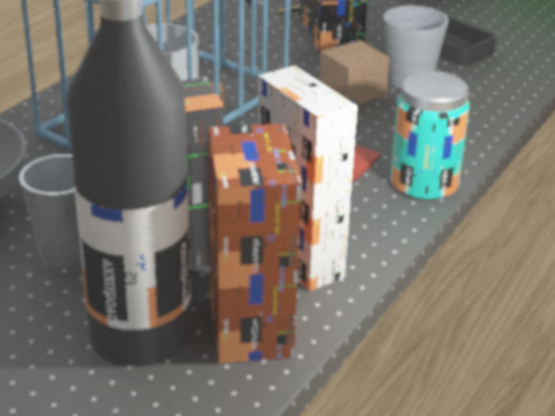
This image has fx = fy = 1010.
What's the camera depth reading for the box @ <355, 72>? 47 in
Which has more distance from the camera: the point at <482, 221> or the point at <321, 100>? The point at <482, 221>
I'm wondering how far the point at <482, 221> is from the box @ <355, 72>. 53 in
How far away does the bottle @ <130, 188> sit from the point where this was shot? 29 in
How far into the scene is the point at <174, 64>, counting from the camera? 44 in
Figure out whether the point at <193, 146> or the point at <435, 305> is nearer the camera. The point at <193, 146>
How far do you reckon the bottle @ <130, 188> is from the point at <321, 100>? 8 in
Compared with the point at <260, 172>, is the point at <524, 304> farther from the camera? Yes
